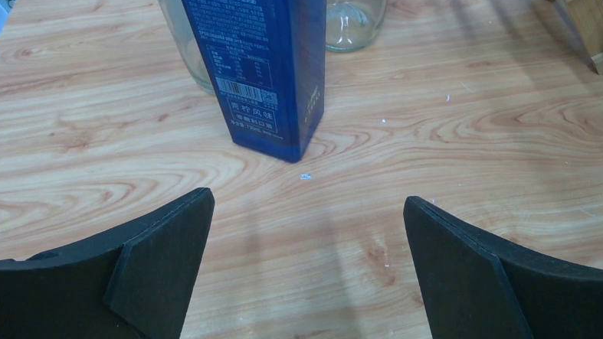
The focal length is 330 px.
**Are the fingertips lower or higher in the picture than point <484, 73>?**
lower

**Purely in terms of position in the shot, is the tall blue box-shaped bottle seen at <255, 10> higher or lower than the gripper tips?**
higher

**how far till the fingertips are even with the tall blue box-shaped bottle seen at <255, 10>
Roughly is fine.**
about 0.07 m

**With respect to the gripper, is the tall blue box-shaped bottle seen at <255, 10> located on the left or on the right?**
left

